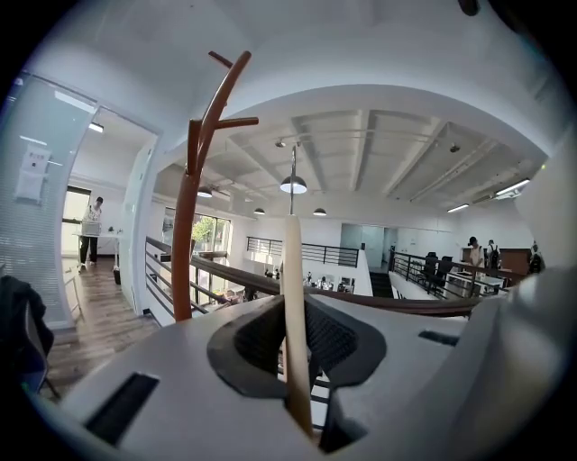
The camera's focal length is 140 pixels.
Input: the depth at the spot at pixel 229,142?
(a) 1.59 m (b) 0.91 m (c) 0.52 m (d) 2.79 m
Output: (d) 2.79 m
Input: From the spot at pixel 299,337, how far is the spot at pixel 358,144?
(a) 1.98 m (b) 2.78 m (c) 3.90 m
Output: (c) 3.90 m
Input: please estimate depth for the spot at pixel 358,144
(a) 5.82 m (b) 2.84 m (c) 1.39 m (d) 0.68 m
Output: (b) 2.84 m
